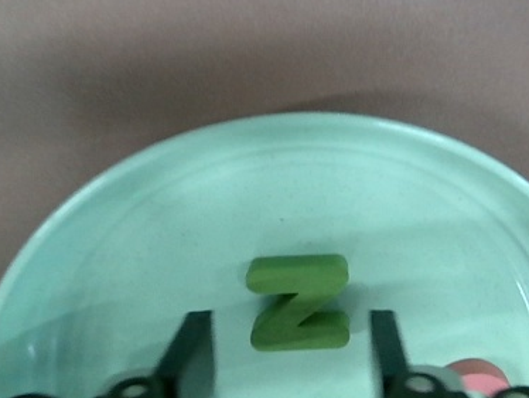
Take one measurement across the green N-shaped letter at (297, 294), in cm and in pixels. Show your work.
True size ≈ 3.1 cm
Opposite edges: (296, 255), (300, 348)
Size in pixels = √((300 - 296)² + (348 - 255)²) = 93 px
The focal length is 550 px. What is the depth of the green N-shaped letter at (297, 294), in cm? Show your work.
Distance from the camera = focal length · true size / size in pixels = 550 · 3.1 / 93 = 18.3 cm
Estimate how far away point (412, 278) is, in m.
0.18
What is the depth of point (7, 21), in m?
0.16
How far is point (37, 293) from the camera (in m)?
0.16
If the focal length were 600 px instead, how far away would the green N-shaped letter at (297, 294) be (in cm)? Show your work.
Distance from the camera = focal length · true size / size in pixels = 600 · 3.1 / 93 = 20.0 cm
